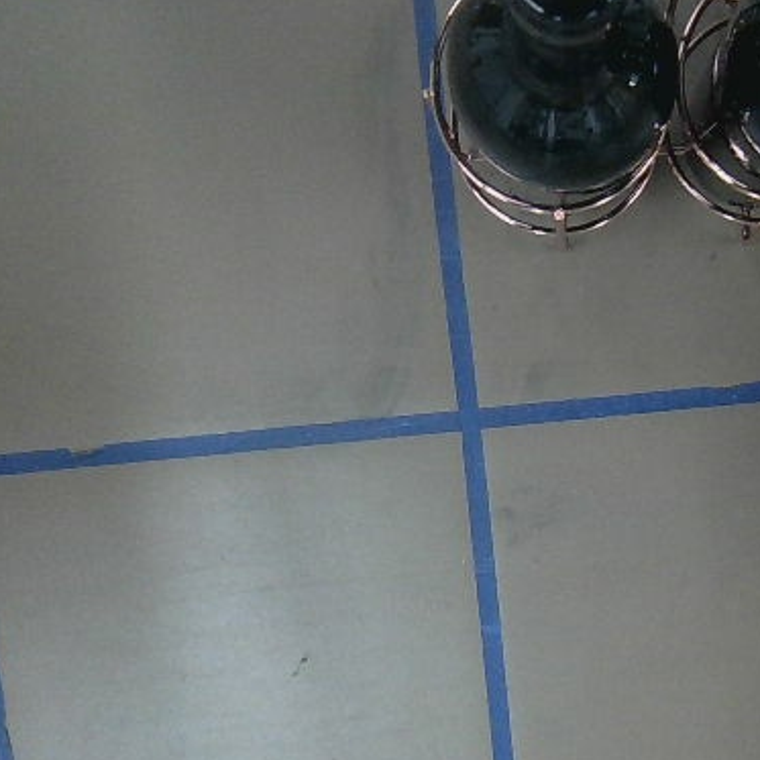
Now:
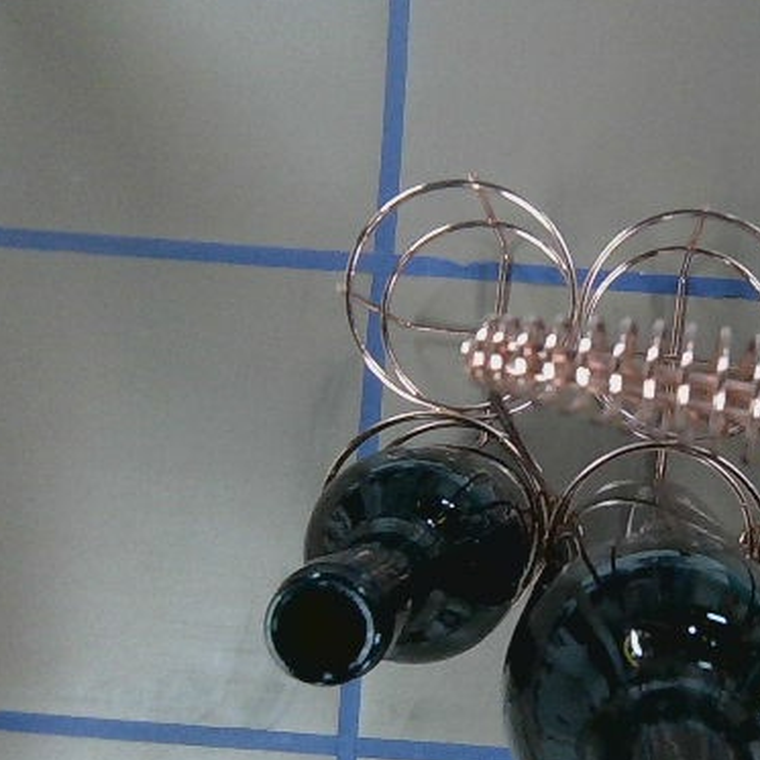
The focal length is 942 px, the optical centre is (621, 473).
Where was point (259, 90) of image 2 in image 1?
out of view
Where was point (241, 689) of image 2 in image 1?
[351, 381]
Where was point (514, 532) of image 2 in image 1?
[656, 31]
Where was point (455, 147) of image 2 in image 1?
out of view
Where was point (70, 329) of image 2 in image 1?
[92, 27]
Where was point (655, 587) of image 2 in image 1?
moved
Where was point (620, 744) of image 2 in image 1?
moved
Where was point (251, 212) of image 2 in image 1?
out of view
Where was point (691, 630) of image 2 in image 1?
out of view
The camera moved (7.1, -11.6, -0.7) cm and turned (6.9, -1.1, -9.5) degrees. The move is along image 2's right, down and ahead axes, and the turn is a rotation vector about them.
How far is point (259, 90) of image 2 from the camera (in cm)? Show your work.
Match in image 1: out of view, so can't triangulate
Depth by eye: about 46.4 cm
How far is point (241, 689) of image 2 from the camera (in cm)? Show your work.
Match in image 1: (351, 381)
Lens distortion: small
Without the rotation = (351, 381) rotated by (-6.9, 1.1, 9.5) degrees = (382, 453)
Disparity in y = 453 - 689 = -236 px
Pixels from centre = 453 - 473 = -20 px
Depth = (focal length * move down - pixels from centre * move ahead) / disparity = (942 * (-11.6) - (-20) * (-0.7)) / (-236) = (-10927.2 - 14) / (-236) = -10941.2 / (-236) = 46.4 cm
